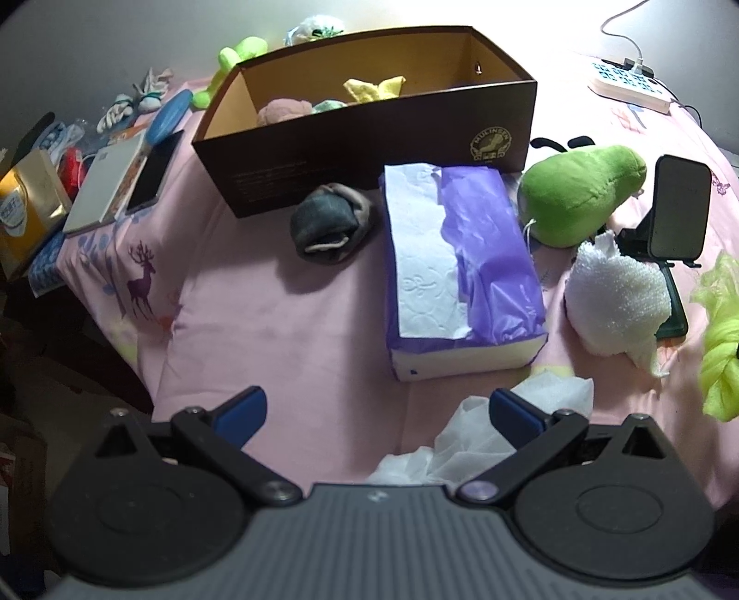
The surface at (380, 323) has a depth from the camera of 0.270 m.
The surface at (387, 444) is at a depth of 0.227 m.
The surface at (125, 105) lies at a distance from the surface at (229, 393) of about 0.830 m.
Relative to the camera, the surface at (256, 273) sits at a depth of 0.311 m.
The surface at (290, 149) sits 0.271 m from the camera.
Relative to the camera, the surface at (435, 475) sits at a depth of 0.186 m.
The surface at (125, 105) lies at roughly 0.567 m from the camera.
